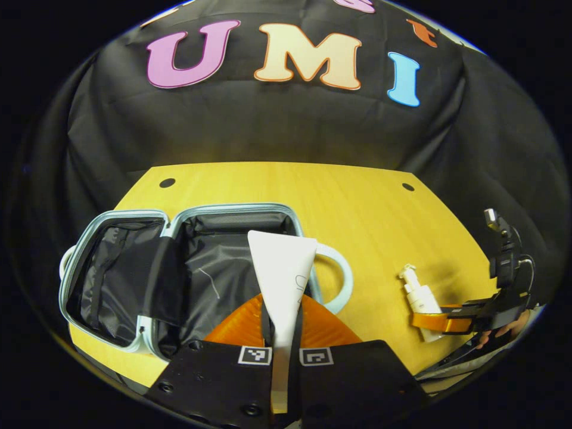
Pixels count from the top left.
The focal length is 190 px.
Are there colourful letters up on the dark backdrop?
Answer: Yes, several of them.
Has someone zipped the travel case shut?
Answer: No, the case is lying wide open.
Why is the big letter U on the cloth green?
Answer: It's actually pinkish purple, not green.
The spot at pixel 216,171 is how far from the pump bottle at 418,295? Use meters. Roughly is fine. Leave out the unit.
Answer: 0.67
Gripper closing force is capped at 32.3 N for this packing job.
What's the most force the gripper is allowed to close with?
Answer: 32.3 N
Is it the case that the white tube at 283,268 is closer to the camera than the pump bottle at 418,295?
Answer: Yes.
